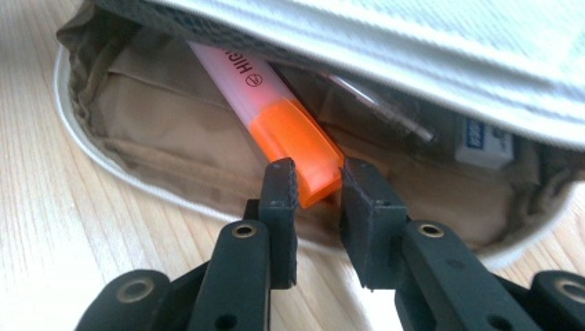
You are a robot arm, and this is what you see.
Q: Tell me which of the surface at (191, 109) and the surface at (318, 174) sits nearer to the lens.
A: the surface at (318, 174)
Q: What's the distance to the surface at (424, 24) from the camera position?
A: 71 millimetres
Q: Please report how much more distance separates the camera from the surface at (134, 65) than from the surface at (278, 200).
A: 79 millimetres
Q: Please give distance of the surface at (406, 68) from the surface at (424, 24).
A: 11 millimetres
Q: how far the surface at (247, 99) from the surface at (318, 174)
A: 40 millimetres
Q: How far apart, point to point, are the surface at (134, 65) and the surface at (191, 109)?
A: 40 millimetres
